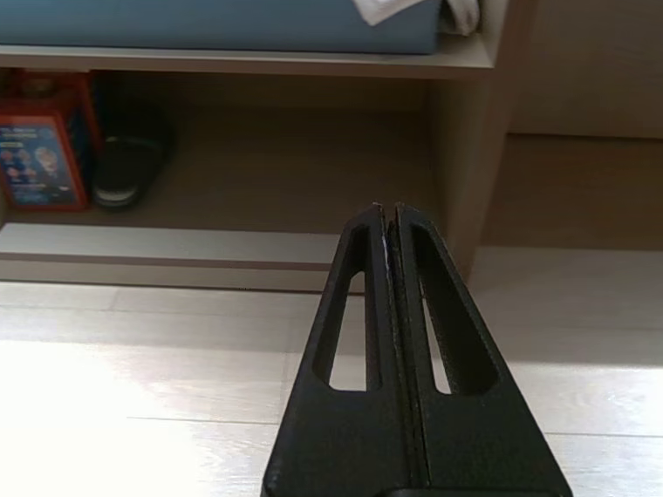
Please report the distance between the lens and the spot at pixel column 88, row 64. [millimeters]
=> approx. 729 millimeters
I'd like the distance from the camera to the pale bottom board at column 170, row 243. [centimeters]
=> approx. 97.6 centimeters
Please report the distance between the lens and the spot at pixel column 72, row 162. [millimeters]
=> approx. 965 millimeters
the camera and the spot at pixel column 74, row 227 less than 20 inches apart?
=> no
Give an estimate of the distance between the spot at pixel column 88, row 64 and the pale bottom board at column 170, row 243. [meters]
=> approx. 0.339 meters
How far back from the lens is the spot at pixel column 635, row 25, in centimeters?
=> approx. 117.3 centimeters
